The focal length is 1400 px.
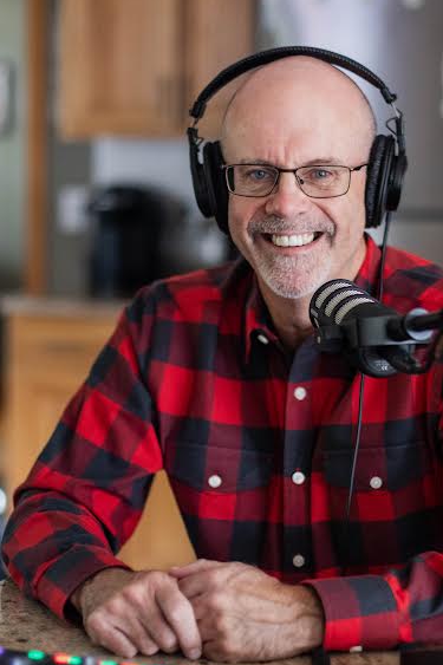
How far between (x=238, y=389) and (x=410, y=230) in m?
2.19

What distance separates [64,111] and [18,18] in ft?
11.7

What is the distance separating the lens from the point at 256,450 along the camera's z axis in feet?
5.34

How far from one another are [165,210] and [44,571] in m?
3.41

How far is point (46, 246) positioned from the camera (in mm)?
4929

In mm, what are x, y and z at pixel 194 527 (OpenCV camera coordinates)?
(-32, 228, 1649)

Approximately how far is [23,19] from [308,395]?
6.68 meters

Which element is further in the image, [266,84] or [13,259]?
[13,259]

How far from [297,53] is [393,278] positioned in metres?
0.29

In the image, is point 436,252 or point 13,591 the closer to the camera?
point 13,591

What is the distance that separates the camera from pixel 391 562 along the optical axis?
1.55 metres

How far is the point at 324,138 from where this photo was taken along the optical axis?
5.22 feet

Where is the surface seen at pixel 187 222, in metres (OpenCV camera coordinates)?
(-0.12, -0.37, 4.74)

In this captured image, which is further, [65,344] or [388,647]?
[65,344]

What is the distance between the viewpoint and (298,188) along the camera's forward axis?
1.60 meters

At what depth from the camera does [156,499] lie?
13.5ft

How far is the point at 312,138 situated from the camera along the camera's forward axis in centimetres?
159

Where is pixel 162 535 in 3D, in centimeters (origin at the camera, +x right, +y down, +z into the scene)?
(-17, 59, 410)

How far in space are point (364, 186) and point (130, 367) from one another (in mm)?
355

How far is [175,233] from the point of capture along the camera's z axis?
4.76 meters

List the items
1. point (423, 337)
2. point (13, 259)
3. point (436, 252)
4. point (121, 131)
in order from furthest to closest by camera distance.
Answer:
1. point (13, 259)
2. point (121, 131)
3. point (436, 252)
4. point (423, 337)

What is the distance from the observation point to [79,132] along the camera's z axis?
14.9 ft

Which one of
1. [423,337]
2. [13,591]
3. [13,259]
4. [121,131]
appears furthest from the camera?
[13,259]
